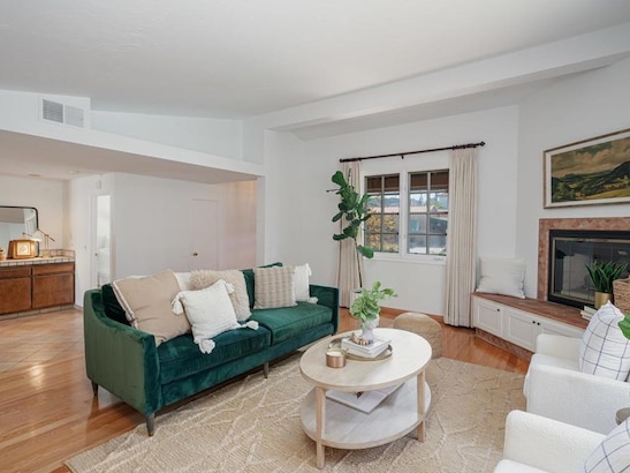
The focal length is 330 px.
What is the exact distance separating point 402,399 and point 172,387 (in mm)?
1616

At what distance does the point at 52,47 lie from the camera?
2311mm

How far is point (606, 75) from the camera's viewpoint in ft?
10.7

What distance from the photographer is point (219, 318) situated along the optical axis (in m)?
2.68

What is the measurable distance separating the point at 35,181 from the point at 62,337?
309 centimetres

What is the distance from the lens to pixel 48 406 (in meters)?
2.49

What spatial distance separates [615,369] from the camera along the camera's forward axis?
1920mm

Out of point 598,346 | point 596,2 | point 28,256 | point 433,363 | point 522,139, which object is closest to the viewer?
point 598,346

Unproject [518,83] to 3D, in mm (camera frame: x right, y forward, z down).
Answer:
(2016, 3407, -1518)

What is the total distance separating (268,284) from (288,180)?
2544 millimetres

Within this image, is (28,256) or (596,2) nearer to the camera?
(596,2)

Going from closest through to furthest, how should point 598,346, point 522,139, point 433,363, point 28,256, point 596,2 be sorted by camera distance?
point 598,346
point 596,2
point 433,363
point 522,139
point 28,256

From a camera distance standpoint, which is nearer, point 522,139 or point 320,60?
point 320,60

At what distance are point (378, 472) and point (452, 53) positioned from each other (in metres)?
3.36

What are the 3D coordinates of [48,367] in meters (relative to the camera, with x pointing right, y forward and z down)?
(-2.64, 3.19, 1.29)

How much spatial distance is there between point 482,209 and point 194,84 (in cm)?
394

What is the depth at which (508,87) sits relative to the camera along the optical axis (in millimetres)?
3697

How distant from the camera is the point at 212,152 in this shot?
5.04m

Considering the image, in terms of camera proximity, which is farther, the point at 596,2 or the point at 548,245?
the point at 548,245

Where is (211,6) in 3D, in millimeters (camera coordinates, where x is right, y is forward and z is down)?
(-685, 2146, -1509)

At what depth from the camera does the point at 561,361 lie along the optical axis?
2.42 meters

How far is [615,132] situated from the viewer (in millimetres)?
3185

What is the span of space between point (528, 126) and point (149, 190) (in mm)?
5401
